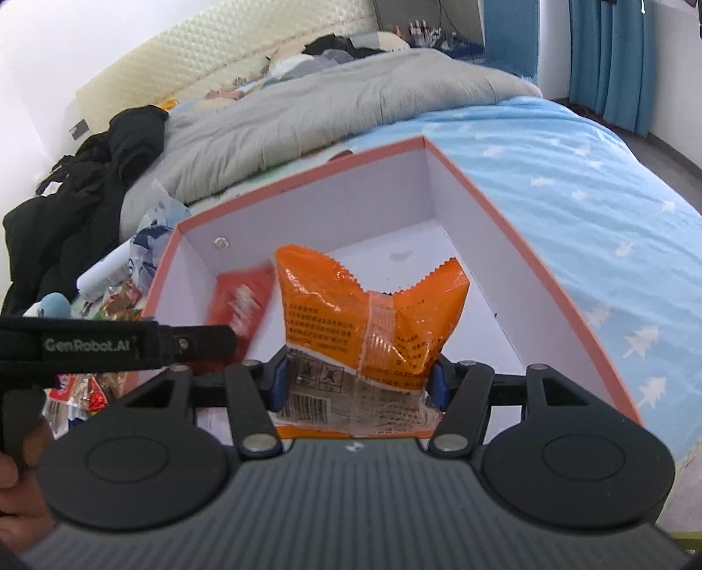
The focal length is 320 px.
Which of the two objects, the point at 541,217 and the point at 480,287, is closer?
the point at 480,287

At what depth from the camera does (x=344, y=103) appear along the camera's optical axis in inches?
24.16

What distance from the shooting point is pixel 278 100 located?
0.752 meters

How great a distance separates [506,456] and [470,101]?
0.697 meters

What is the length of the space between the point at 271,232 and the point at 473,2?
1.700 metres

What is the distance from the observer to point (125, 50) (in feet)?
3.900

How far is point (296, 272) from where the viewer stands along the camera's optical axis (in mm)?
114

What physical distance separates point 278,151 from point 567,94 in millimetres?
2095

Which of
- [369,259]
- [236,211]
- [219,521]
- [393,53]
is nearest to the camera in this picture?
[219,521]

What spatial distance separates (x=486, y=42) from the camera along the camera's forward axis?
126.7cm

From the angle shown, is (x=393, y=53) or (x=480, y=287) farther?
(x=393, y=53)

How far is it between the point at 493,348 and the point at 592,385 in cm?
13.2

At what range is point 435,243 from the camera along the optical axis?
0.374 metres

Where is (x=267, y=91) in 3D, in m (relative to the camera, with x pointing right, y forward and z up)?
(-0.264, 0.851, 0.541)

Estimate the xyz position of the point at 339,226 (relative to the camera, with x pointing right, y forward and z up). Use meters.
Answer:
(-0.019, 0.388, 0.054)

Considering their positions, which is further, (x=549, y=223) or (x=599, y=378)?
(x=549, y=223)

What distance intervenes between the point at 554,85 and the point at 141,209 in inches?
89.07

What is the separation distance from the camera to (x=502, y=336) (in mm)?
270

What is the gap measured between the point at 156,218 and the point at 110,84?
5.097 ft

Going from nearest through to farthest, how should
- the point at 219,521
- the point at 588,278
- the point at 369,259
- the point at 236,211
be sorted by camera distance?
the point at 219,521 → the point at 588,278 → the point at 236,211 → the point at 369,259

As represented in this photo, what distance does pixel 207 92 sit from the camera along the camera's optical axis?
1475 mm

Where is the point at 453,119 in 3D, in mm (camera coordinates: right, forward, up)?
(194, 575, 300)

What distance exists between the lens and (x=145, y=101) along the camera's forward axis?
1375mm
